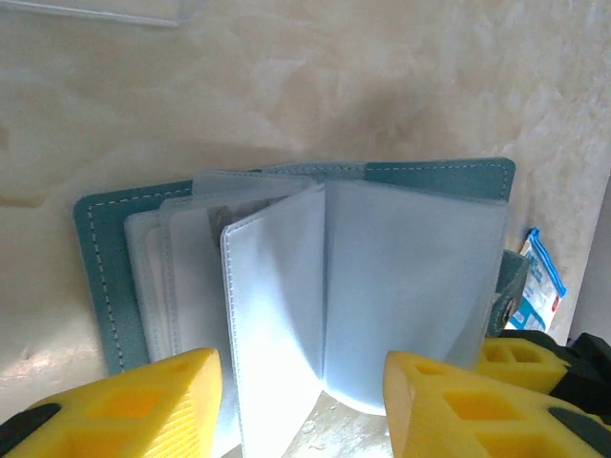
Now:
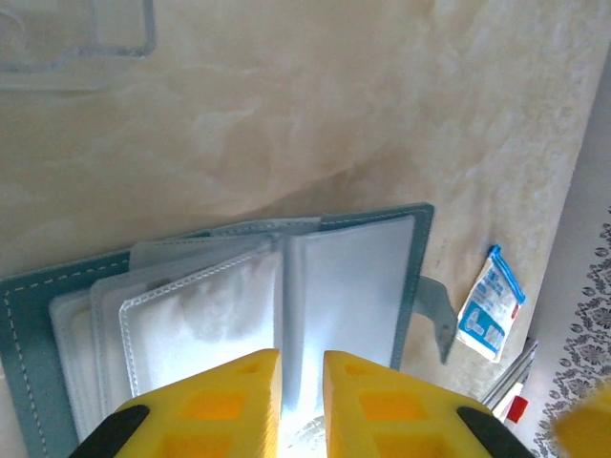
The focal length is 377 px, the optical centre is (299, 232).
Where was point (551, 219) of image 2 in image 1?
[590, 210]
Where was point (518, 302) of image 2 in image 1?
[559, 295]
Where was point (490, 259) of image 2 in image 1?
[528, 241]
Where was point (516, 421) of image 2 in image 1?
hidden
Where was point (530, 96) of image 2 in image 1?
[565, 76]
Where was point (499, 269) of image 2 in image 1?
[538, 254]
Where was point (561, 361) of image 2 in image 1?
hidden
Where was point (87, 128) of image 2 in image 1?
[166, 61]
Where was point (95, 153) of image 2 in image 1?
[172, 84]
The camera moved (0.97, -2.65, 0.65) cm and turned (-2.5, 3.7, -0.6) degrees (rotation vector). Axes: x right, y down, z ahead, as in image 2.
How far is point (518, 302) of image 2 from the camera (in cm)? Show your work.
Same point in image 1: (559, 295)
Lens distortion: small
Without the rotation = (559, 295) rotated by (2.5, -3.7, 0.6) degrees = (523, 278)
Disparity in y = 278 - 302 = -24 px
Pixels from centre = 278 - 232 = 46 px
Depth = (focal length × move down - pixels from centre × move ahead) / disparity = (377 × (-2.65) - 46 × 0.65) / (-24) = (-999.05 - 29.9) / (-24) = -1028.95 / (-24) = 42.9 cm
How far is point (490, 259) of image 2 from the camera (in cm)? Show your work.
Same point in image 1: (528, 241)
Lens distortion: small
Without the rotation = (528, 241) rotated by (2.5, -3.7, 0.6) degrees = (496, 227)
Disparity in y = 227 - 259 = -32 px
Pixels from centre = 227 - 232 = -5 px
Depth = (focal length × move down - pixels from centre × move ahead) / disparity = (377 × (-2.65) - (-5) × 0.65) / (-32) = (-999.05 - (-3.25)) / (-32) = -995.8 / (-32) = 31.1 cm
